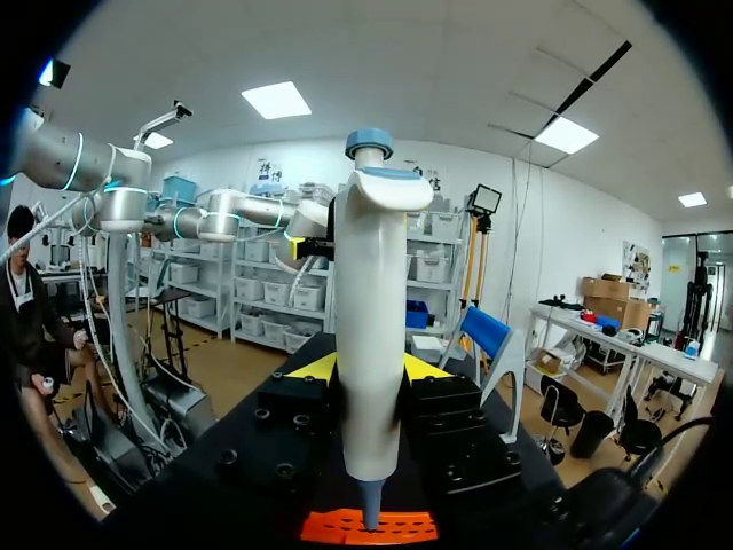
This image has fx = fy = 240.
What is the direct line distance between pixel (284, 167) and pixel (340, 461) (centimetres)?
318.5 cm
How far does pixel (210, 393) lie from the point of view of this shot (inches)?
53.1 in
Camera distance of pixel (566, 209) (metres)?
2.474 m
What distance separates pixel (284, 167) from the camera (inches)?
111.4 in
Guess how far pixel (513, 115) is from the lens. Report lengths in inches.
66.1 in
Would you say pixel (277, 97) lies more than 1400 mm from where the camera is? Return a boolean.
true
